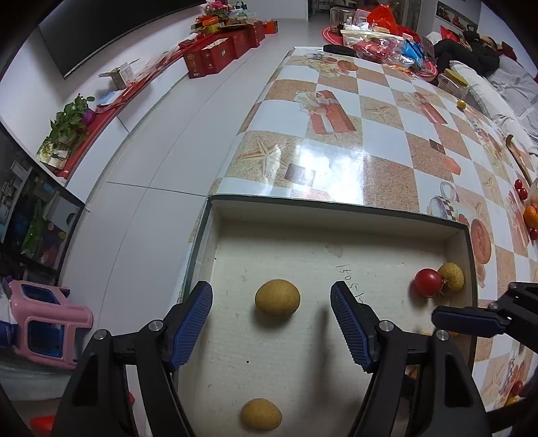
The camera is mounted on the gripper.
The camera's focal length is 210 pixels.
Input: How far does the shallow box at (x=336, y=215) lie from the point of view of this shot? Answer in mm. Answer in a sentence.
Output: Relative to the camera, the shallow box at (x=336, y=215) sits at a depth of 136 millimeters.
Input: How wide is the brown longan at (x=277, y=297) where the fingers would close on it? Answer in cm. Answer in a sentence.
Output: Measured across, the brown longan at (x=277, y=297) comes to 2.7 centimeters.
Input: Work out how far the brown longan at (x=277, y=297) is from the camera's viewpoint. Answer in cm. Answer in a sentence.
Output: From the lens, the brown longan at (x=277, y=297) is about 11.5 centimeters away.
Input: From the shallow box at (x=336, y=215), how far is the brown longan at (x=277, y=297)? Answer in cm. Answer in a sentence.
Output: Taking depth into account, the shallow box at (x=336, y=215) and the brown longan at (x=277, y=297) are 6.6 centimeters apart.
